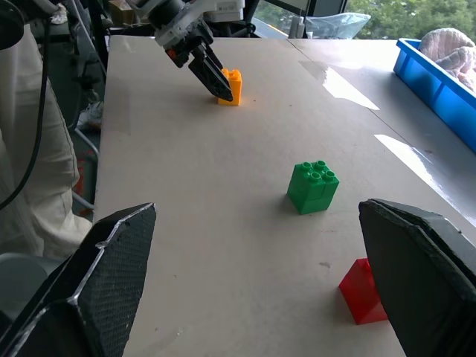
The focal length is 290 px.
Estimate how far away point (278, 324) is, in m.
0.196
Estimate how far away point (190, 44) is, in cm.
35.8
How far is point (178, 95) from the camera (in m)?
0.415
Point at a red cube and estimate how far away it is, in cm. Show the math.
Location: (361, 292)
Opposite edges: (351, 267), (369, 322)
Size in pixels = √((369 - 351)² + (322 - 267)²) = 58 px
Real size ≈ 3.7 cm
Distance from the camera = focal length × real size / size in pixels = 290 × 3.7 / 58 = 18.5 cm
